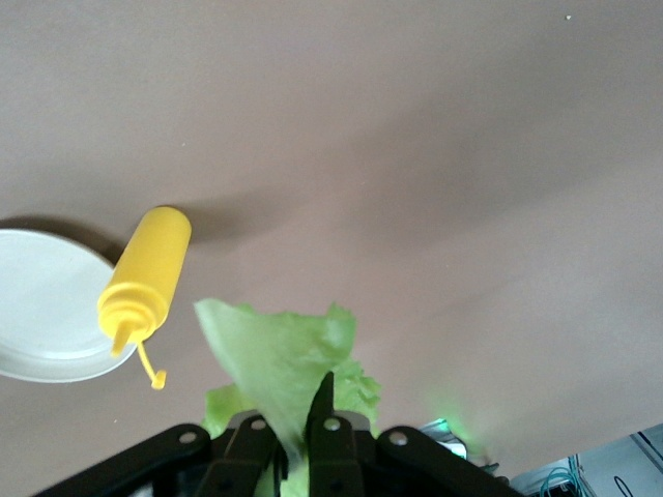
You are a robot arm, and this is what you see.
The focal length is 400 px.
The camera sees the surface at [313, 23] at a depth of 327 millimeters.
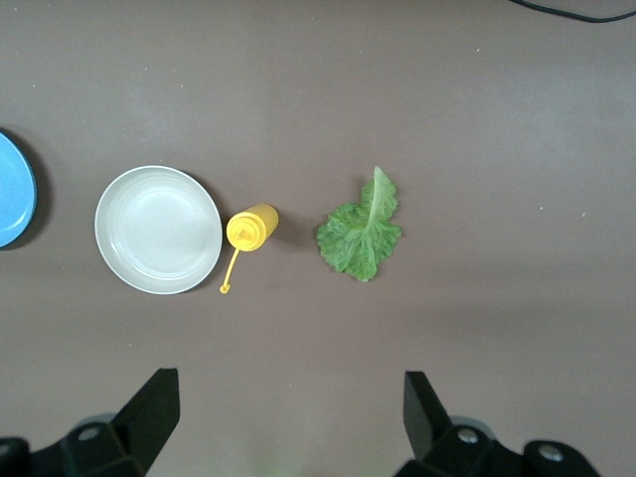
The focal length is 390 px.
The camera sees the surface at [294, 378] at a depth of 642 millimeters.
